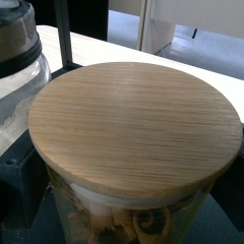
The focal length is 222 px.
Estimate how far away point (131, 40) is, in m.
1.844
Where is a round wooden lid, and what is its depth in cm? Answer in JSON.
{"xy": [135, 122], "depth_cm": 6.6}
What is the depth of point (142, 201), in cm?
5.3
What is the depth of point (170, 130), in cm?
6.4
